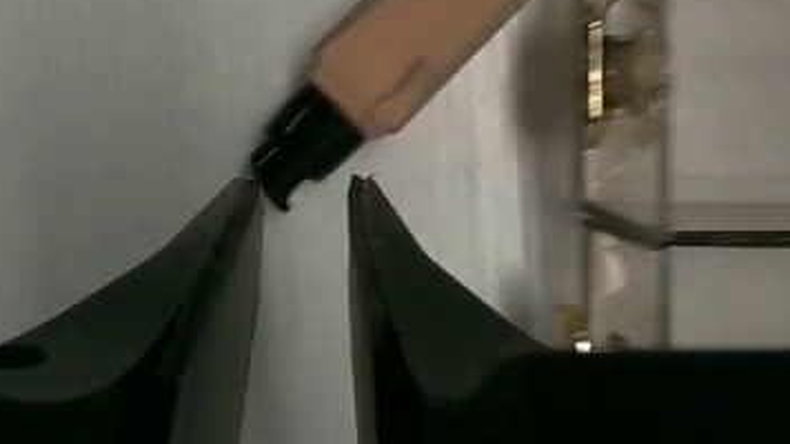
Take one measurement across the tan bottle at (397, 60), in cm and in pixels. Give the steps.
True size ≈ 3.0 cm
Endpoints: (351, 13), (432, 95)
Size in the image = √((432 - 351)² + (95 - 13)²) = 115 px
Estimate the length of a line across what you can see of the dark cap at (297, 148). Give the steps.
True size ≈ 2.1 cm
Endpoints: (271, 122), (325, 175)
Size in the image = √((325 - 271)² + (175 - 122)²) = 76 px
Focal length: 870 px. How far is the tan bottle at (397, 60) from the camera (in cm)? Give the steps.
Distance = focal length × true size / size in the image = 870 × 3.0 / 115 = 22.7 cm
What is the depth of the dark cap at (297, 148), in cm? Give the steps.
Distance = focal length × true size / size in the image = 870 × 2.1 / 76 = 24.0 cm
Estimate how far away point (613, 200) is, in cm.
22.7
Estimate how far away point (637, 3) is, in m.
0.204
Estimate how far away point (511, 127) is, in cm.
25.6
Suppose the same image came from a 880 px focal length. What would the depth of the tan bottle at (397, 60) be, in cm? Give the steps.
Distance = focal length × true size / size in the image = 880 × 3.0 / 115 = 23.0 cm
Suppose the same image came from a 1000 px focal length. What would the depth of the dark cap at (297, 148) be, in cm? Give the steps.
Distance = focal length × true size / size in the image = 1000 × 2.1 / 76 = 27.6 cm
